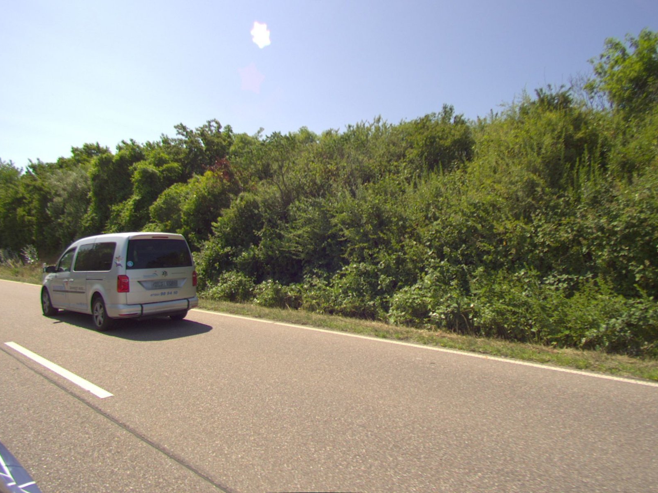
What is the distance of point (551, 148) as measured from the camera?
952 centimetres

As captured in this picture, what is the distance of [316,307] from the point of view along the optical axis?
10.6 m

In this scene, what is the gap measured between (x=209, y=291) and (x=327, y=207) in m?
6.57

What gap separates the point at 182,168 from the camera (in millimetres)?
26195

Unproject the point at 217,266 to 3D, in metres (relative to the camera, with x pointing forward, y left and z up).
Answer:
(6.56, 1.80, -0.31)

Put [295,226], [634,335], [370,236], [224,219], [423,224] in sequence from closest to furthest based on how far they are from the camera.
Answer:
[634,335]
[423,224]
[370,236]
[295,226]
[224,219]

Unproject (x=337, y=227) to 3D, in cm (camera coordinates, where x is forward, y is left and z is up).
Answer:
(1199, -23, 53)

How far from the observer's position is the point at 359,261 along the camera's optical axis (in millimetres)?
11485

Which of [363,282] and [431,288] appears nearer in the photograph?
[431,288]

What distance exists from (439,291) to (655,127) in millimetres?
6575

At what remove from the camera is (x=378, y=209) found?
11424mm

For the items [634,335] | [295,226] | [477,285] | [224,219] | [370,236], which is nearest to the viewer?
[634,335]

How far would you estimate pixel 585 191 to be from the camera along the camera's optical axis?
8.97 metres

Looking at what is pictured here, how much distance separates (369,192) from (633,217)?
6.38m

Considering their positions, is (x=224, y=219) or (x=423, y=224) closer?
(x=423, y=224)

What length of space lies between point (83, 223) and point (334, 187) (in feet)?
64.0

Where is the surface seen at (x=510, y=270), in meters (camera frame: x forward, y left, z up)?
(9.26, -4.04, -0.51)

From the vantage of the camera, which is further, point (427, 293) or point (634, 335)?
point (427, 293)

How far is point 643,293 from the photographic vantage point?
7.51 m

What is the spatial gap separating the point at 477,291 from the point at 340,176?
6536 millimetres

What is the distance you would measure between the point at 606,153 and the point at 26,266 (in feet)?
117

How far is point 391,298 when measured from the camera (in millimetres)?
9331

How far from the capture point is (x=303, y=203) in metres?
14.4
